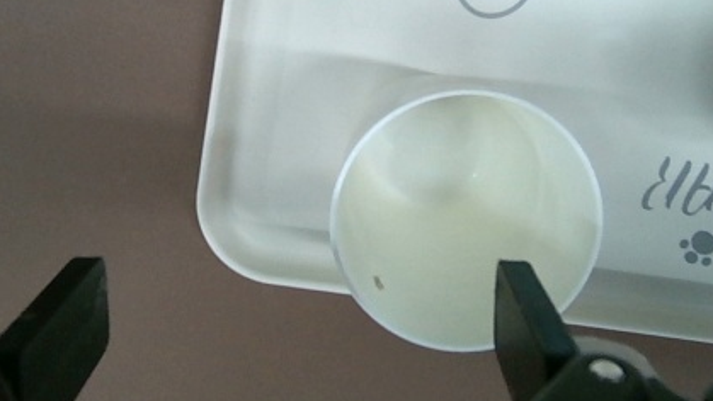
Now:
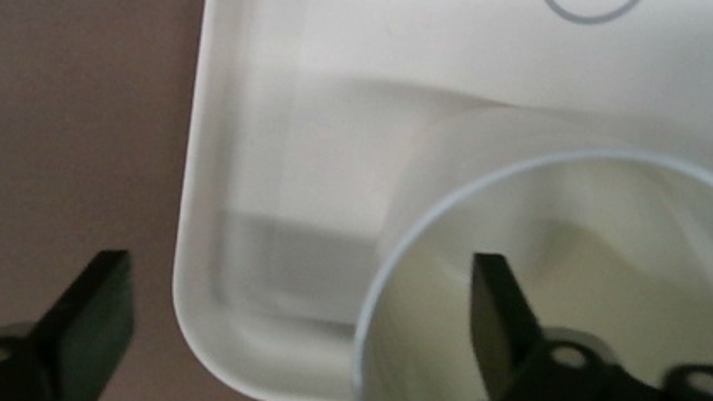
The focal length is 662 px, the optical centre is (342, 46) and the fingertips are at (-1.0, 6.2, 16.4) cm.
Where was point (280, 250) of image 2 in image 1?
[271, 177]
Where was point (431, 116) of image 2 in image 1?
[380, 81]
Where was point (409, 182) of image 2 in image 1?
[364, 127]
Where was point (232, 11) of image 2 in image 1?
[241, 6]
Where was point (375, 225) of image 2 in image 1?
[340, 156]
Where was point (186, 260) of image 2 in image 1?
[206, 183]
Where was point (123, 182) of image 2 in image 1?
[158, 129]
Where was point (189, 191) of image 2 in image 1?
[209, 134]
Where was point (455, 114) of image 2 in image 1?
[396, 80]
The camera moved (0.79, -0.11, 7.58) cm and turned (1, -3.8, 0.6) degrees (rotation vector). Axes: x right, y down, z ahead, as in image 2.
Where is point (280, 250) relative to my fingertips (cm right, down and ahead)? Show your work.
Match in image 1: (271, 177)
Lens distortion: small
Corrected for the turn = (271, 177) rotated by (-1, 3.8, -0.6) degrees = (316, 189)
Parallax in y = 189 - 250 = -61 px
Pixels from centre = 189 - 46 = 143 px
Depth = (focal length * move down - pixels from centre * move ahead) / parallax = (662 * (-0.11) - 143 * 7.58) / (-61) = (-72.82 - 1083.94) / (-61) = -1156.76 / (-61) = 19.0 cm
Right of the camera = (x - centre x) * depth / focal length = (280 - 342) * 19.0 / 662 = -1.8 cm
Down from the camera = (y - centre y) * depth / focal length = (250 - 46) * 19.0 / 662 = 5.9 cm
Offset = (right, down, depth) - fingertips = (-1.8, 5.9, 19.0) - (-1.0, 6.2, 16.4) = (-0.8, -0.3, 2.6) cm
Between the fingers? no
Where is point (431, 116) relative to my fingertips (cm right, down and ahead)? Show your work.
Match in image 1: (380, 81)
Lens distortion: small
Corrected for the turn = (380, 81) rotated by (-1, 3.8, -0.6) degrees = (425, 92)
Parallax in y = 92 - 116 = -24 px
Pixels from centre = 92 - 46 = 46 px
Depth = (focal length * move down - pixels from centre * move ahead) / parallax = (662 * (-0.11) - 46 * 7.58) / (-24) = (-72.82 - 348.68) / (-24) = -421.5 / (-24) = 17.6 cm
Right of the camera = (x - centre x) * depth / focal length = (431 - 342) * 17.6 / 662 = 2.4 cm
Down from the camera = (y - centre y) * depth / focal length = (116 - 46) * 17.6 / 662 = 1.9 cm
Offset = (right, down, depth) - fingertips = (2.4, 1.9, 17.6) - (-1.0, 6.2, 16.4) = (3.4, -4.3, 1.2) cm
Between the fingers? no
